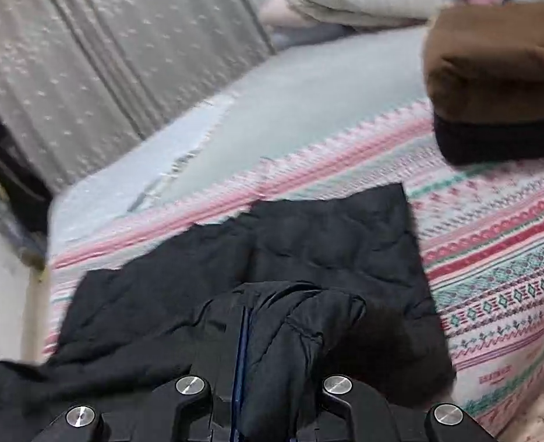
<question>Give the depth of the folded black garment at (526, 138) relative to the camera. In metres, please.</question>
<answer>0.395</answer>
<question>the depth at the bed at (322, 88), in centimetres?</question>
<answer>104.4</answer>
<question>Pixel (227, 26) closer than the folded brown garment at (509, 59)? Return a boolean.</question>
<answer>False</answer>
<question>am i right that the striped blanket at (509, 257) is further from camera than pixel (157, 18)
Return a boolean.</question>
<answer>False</answer>
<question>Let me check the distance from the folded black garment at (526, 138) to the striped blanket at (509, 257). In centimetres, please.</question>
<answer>19.2</answer>
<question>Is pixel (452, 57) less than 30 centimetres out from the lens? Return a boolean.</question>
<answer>False</answer>
